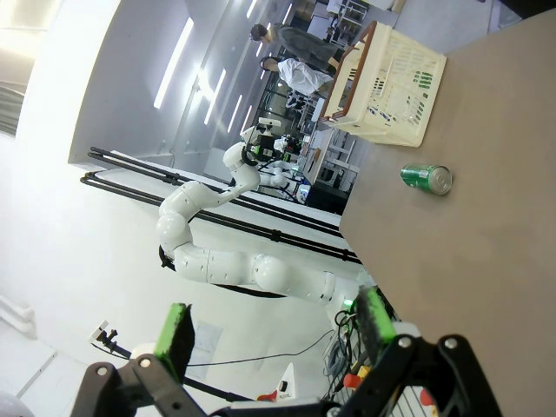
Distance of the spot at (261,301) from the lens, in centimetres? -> 205.0 cm
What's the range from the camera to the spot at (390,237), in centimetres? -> 69.9 cm
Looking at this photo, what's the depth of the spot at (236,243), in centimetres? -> 176.4 cm
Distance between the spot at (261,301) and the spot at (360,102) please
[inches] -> 65.3 in
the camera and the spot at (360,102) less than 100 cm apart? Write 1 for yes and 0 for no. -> 1
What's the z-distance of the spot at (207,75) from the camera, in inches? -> 152.9 in
